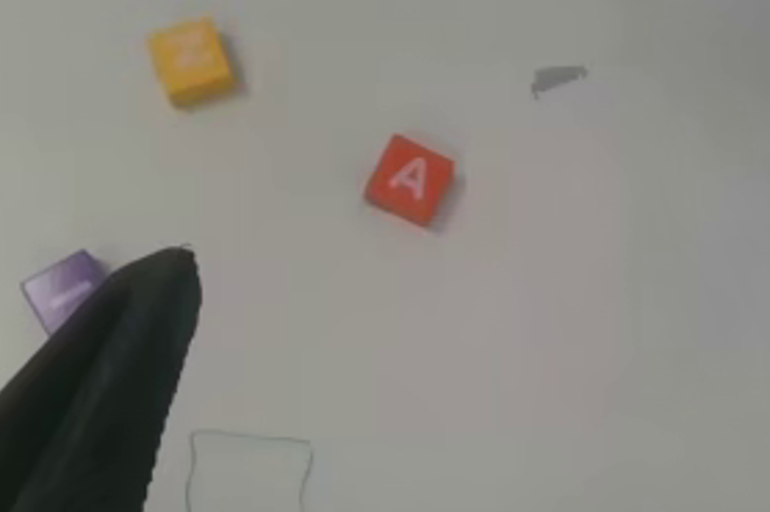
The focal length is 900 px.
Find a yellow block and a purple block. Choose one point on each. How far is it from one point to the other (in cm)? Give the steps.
Yellow block: pixel (192, 65), depth ~ 39.0 cm
Purple block: pixel (42, 289), depth ~ 36.8 cm
Gap across the image ~ 11.3 cm
Depth gap = 39.0 - 36.8 = 2.2 cm
Distance = sqrt(gap across the image**2 + depth gap**2) = sqrt(11.3**2 + 2.2**2) = 11.5 cm
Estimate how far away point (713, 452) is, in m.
0.399
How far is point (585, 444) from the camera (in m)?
0.394
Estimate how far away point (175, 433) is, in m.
0.376
